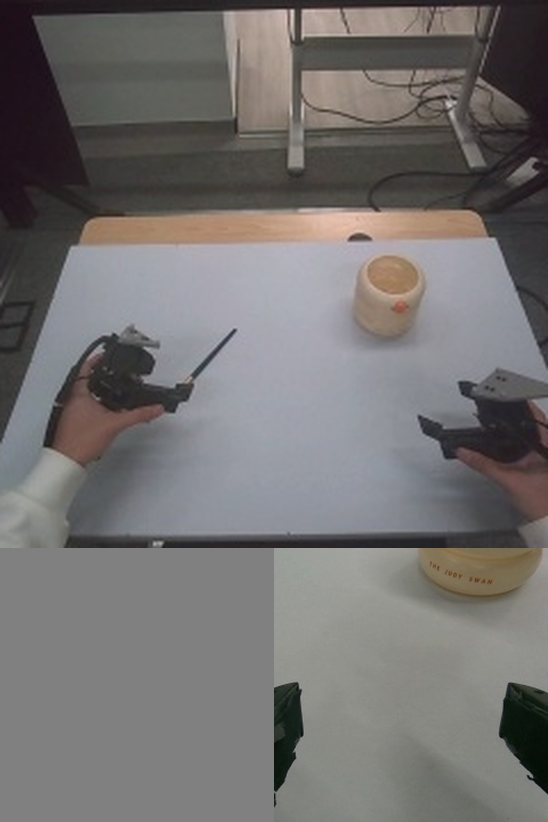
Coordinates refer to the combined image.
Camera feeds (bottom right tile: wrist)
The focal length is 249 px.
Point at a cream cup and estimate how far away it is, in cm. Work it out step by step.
Position in the image: (479, 569)
Edge pixels: (424, 571), (534, 571)
Apparent size = 534 - 424 = 110 px
Real size ≈ 8.7 cm
Depth = focal length × real size / apparent size = 249 × 8.7 / 110 = 19.7 cm
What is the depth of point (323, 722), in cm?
15.2
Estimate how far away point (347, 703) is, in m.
0.16
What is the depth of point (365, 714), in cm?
15.3
